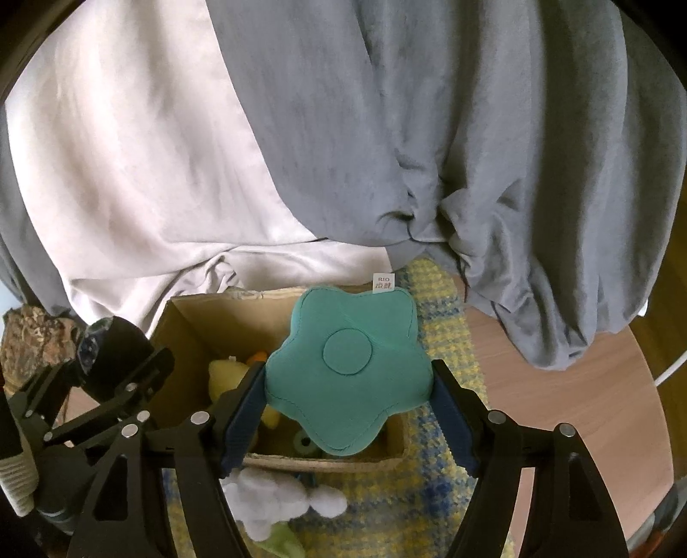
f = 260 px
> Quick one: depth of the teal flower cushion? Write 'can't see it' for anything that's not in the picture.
10.6 centimetres.
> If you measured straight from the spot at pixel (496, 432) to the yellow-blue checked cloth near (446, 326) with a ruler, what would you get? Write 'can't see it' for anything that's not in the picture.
33.4 centimetres.
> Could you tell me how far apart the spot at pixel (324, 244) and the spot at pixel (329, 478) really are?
35.1 centimetres.
